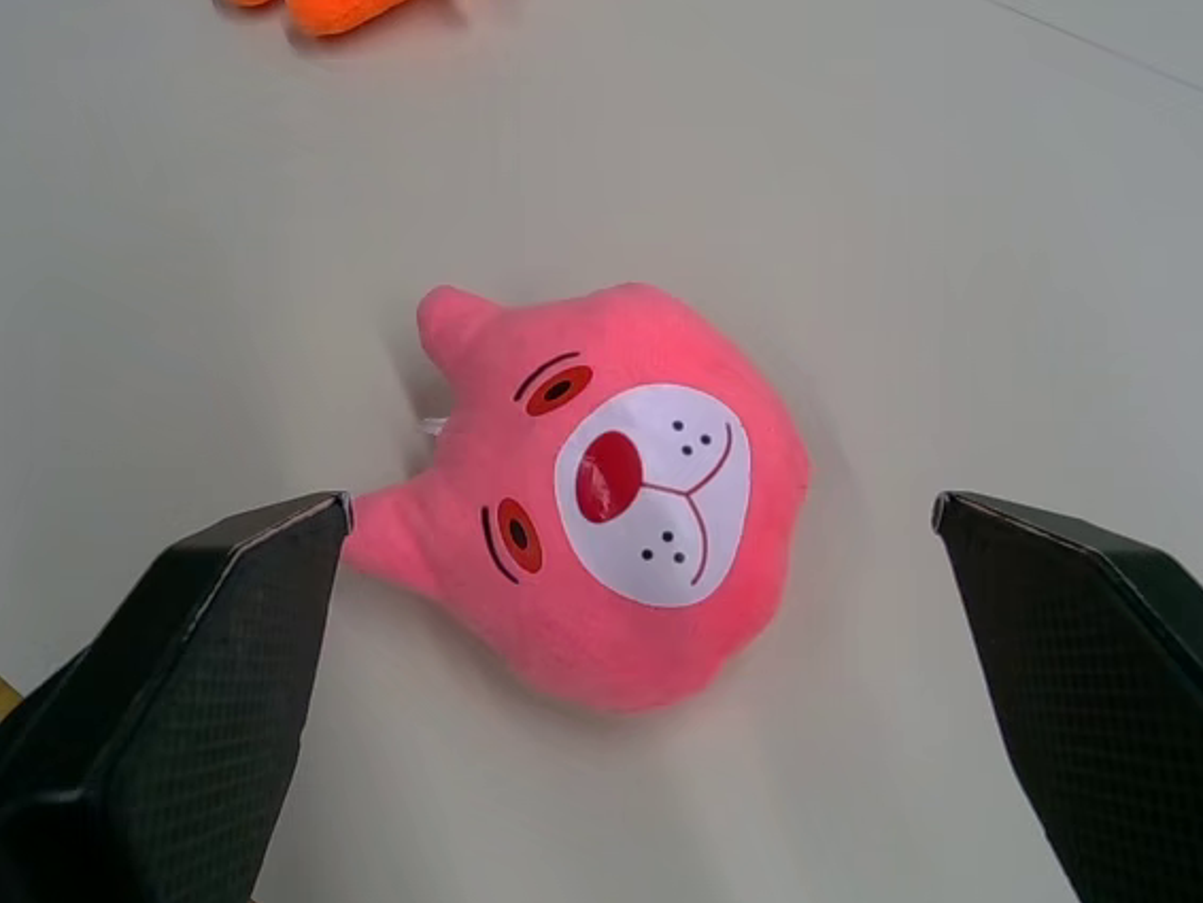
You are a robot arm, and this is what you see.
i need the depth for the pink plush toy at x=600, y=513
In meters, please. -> About 0.179 meters.
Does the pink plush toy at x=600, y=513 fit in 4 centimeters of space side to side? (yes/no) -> no
